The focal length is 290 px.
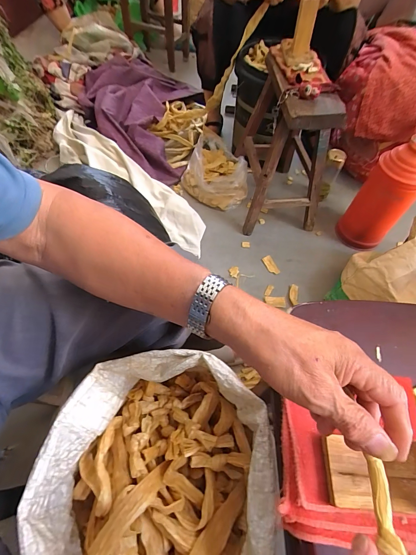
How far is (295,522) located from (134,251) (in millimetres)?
298

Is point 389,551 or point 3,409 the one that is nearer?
point 389,551

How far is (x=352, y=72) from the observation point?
104.5cm

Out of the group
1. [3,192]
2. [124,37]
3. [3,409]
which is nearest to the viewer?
[3,192]

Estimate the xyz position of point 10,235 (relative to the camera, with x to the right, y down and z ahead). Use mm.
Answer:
(-167, -36, 244)

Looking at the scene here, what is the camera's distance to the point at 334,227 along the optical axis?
1.101 m

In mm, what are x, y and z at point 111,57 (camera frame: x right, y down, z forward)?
(-508, -1162, 1522)

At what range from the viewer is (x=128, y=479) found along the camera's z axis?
38.7 centimetres

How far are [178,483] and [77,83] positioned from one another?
1688 mm

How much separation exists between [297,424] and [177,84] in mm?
1710

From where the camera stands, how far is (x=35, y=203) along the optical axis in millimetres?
255

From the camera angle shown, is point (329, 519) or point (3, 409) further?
point (3, 409)

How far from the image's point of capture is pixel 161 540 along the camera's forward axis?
378mm

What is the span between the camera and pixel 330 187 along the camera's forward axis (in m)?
1.183

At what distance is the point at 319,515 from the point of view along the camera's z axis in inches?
10.74

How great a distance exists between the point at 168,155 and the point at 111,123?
9.87 inches

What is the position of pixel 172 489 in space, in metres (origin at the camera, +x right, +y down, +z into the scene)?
(-0.048, 0.292, 0.395)

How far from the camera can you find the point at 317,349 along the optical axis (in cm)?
20.4

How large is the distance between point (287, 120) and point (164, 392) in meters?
0.688

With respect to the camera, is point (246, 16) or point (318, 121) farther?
point (246, 16)

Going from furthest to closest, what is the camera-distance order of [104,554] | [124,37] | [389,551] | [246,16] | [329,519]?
[124,37] > [246,16] > [104,554] > [329,519] > [389,551]

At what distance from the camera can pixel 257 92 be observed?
1041 millimetres

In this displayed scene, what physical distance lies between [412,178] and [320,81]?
0.375 m
